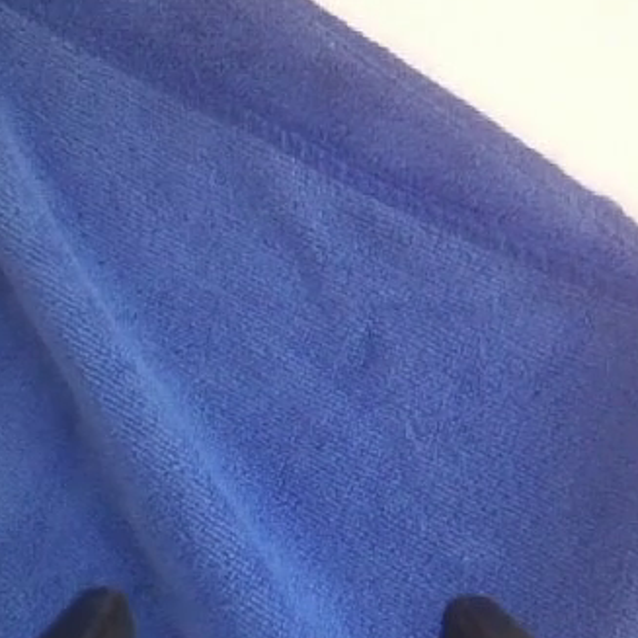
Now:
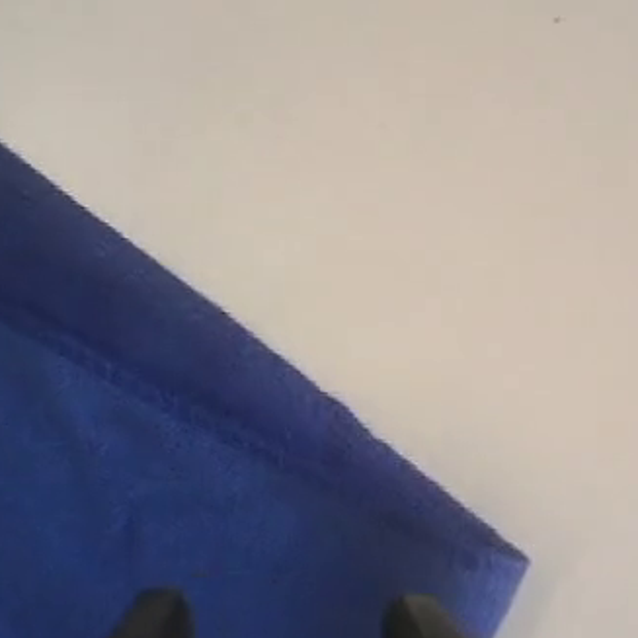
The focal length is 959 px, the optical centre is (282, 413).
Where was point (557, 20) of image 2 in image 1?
out of view
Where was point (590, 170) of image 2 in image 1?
out of view
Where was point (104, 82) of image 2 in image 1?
out of view
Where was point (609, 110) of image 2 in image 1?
out of view
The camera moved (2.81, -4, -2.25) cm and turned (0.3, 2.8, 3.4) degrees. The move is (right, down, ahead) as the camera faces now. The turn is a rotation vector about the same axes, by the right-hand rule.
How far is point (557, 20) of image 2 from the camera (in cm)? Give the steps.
In image 1: out of view, so can't triangulate
Estimated depth ≈ 23.9 cm
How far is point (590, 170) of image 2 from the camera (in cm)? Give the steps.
In image 1: out of view, so can't triangulate
Estimated depth ≈ 23.4 cm
